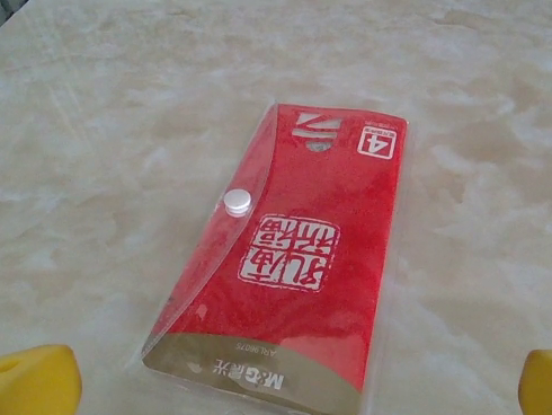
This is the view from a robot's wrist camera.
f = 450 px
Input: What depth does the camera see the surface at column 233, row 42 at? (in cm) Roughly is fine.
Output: around 33 centimeters
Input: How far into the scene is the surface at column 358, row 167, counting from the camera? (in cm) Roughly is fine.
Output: around 22 centimeters
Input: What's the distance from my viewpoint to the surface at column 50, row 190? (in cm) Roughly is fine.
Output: around 23 centimeters
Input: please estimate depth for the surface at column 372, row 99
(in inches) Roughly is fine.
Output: around 11 inches
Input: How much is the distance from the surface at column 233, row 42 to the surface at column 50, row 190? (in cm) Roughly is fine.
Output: around 17 centimeters
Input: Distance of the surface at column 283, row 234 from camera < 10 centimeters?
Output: no
